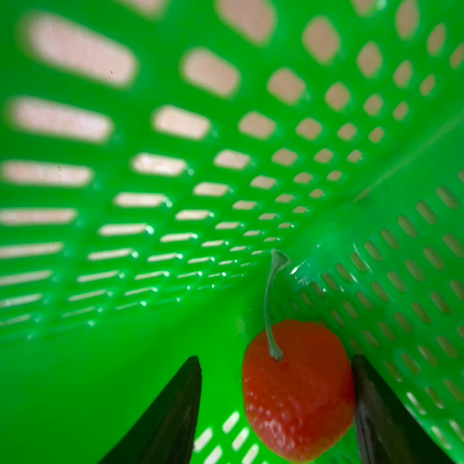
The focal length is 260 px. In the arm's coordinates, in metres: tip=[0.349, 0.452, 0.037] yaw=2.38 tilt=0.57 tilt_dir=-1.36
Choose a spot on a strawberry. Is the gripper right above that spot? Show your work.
Strawberry: pixel (298, 390)
Where the gripper would land: (271, 375)
Error right in the image ≈ 0.011 m
Error up in the image ≈ 0.003 m
Image right, in the arm's axes = (cos(yaw), sin(yaw)) = (cos(2.38), sin(2.38)) = (-0.724, 0.690)
Image up, in the arm's axes = (-sin(yaw), cos(yaw)) = (-0.690, -0.724)
Move = error right · image right + error up · image up = 0.011 · (-0.724, 0.690) + 0.003 · (-0.690, -0.724) = (-0.010, 0.005) m
Goal = tip + move = (0.349, 0.452) + (-0.010, 0.005) = (0.339, 0.457) m
Distance to move = √((-0.010)² + 0.005²) = 0.011 m
Lined up (within 0.02 m)? 0.011 < 0.02, so yes
